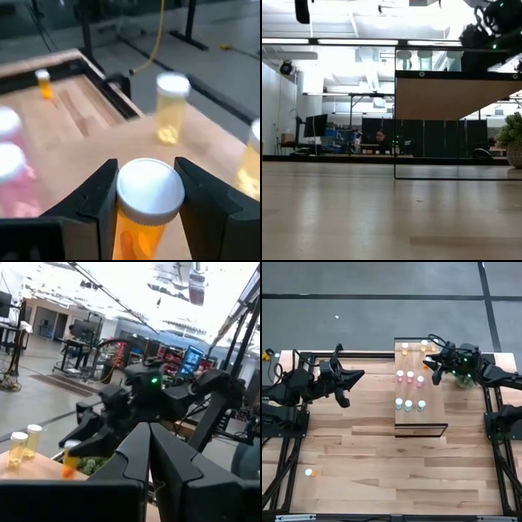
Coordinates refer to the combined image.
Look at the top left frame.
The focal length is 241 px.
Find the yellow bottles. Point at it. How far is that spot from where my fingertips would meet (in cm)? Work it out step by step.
Where the fingertips would meet: at (148, 167), depth ~ 10.9 cm
Yellow bottles: at (171, 108), depth ~ 20.7 cm
Forward = object depth - fingertip depth = 20.7 - 10.9 = 9.8 cm
Right of the fingertips ~ 2.9 cm
Down from the fingertips ~ -3.4 cm
Straight-line distance = sqrt(forward**2 + right**2 + down**2) = sqrt(9.8**2 + 2.9**2 + (-3.4)**2) = 10.8 cm
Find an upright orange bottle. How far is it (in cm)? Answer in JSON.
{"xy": [143, 215], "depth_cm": 8.4}
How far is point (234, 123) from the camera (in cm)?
183.6
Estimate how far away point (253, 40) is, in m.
3.142
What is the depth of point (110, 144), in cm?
23.3
